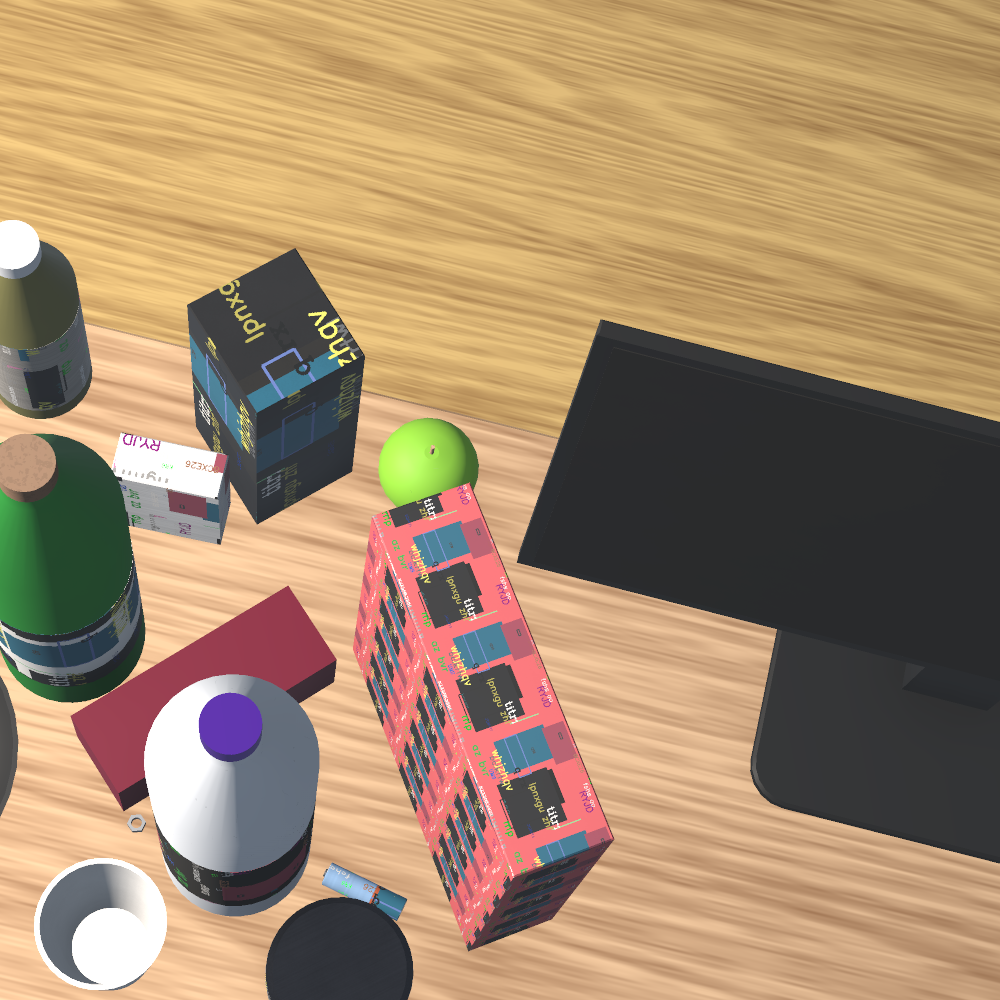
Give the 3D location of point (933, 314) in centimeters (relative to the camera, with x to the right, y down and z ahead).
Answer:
(48.2, -20.6, 261.2)

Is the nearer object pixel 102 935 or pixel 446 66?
pixel 102 935

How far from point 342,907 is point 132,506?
10.73 inches

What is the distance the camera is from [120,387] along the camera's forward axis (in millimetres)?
1487

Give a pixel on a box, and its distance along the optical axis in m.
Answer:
(275, 384), 1.289 m

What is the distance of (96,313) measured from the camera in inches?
99.07

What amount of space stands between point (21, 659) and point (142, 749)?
3.42 inches

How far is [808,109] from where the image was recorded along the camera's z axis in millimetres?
2679

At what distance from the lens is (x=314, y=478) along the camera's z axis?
145.0 centimetres

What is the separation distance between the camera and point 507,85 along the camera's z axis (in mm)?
2652

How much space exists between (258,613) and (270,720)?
25.0cm

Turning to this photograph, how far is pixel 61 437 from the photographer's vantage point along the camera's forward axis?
1225mm

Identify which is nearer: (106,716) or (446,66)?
(106,716)

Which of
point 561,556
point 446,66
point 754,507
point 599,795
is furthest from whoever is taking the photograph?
point 446,66

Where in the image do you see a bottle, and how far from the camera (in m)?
(65,570), 1.194 m

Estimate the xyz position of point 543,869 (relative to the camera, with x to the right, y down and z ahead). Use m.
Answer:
(0.022, 0.183, 1.162)

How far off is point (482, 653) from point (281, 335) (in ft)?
0.767

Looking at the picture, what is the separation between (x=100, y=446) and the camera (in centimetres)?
147.4

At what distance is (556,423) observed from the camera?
2.527m
